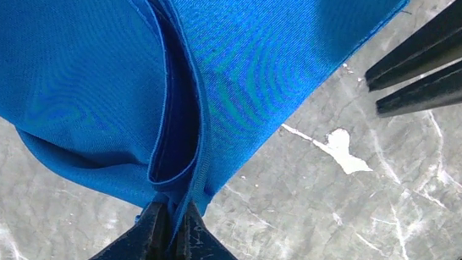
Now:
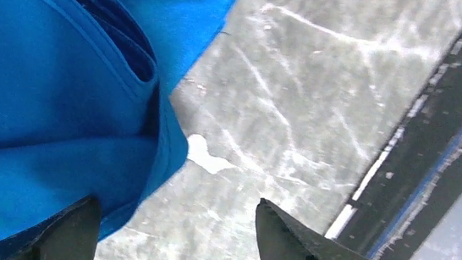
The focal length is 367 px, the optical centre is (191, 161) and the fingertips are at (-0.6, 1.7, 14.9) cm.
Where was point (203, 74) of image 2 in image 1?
[364, 67]
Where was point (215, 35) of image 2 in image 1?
[395, 13]
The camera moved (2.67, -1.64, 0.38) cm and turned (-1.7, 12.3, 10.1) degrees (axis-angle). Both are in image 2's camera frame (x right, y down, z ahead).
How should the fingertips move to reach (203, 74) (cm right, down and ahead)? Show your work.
Same point in image 1: (364, 67)
Lens distortion: small
Without the rotation = (364, 67) rotated by (1.7, -12.3, -10.1) degrees = (258, 42)
Parallax in x = 258 - 203 = 55 px
Pixels from centre = 258 - 191 = 67 px
Depth = (focal length × move right - pixels from centre × move ahead) / parallax = (367 × 2.67 - 67 × 0.38) / 55 = (979.89 - 25.46) / 55 = 954.43 / 55 = 17.4 cm
Right of the camera = (x - centre x) × depth / focal length = (203 - 191) × 17.4 / 367 = 0.6 cm
Down from the camera = (y - centre y) × depth / focal length = (74 - 161) × 17.4 / 367 = -4.1 cm
From the fingertips = (right, down, depth) - fingertips = (0.6, -4.1, 17.4) - (-0.6, 1.7, 14.9) = (1.2, -5.8, 2.5) cm
Would closing now pinch that exact spot? no
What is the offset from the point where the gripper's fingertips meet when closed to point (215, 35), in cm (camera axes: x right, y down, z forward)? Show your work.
Same point in image 1: (395, 13)
Lens distortion: small
Without the rotation = (395, 13) rotated by (1.7, -12.3, -10.1) degrees = (277, -12)
Parallax in x = 277 - 215 = 62 px
Pixels from centre = 277 - 191 = 86 px
Depth = (focal length × move right - pixels from centre × move ahead) / parallax = (367 × 2.67 - 86 × 0.38) / 62 = (979.89 - 32.68) / 62 = 947.21 / 62 = 15.3 cm
Right of the camera = (x - centre x) × depth / focal length = (215 - 191) × 15.3 / 367 = 1.0 cm
Down from the camera = (y - centre y) × depth / focal length = (35 - 161) × 15.3 / 367 = -5.3 cm
From the fingertips = (right, down, depth) - fingertips = (1.0, -5.3, 15.3) - (-0.6, 1.7, 14.9) = (1.6, -7.0, 0.4) cm
Would closing now pinch that exact spot? no
